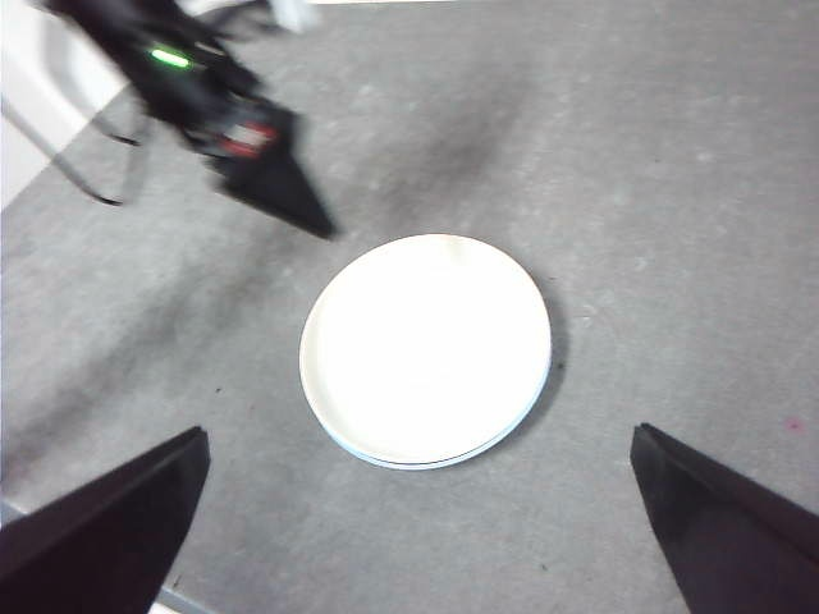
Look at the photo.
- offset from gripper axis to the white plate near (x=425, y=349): right 0.4cm; down 13.8cm
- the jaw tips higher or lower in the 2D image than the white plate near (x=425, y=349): lower
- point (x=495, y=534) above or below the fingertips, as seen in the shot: below
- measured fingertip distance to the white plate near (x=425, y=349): 36.0cm
